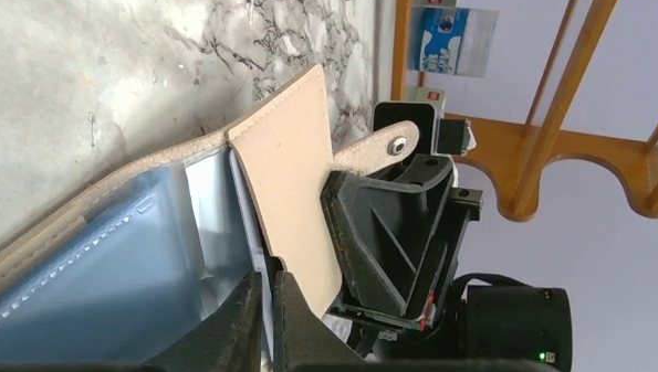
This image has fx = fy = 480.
- Distance (the pale blue inner pocket at (95, 294), the whitish credit card at (247, 209)): 52 mm
- direct distance the point at (479, 179)–the point at (14, 350): 699 mm
- deeper object, the whitish credit card at (247, 209) vs the point at (127, 7): The whitish credit card at (247, 209)
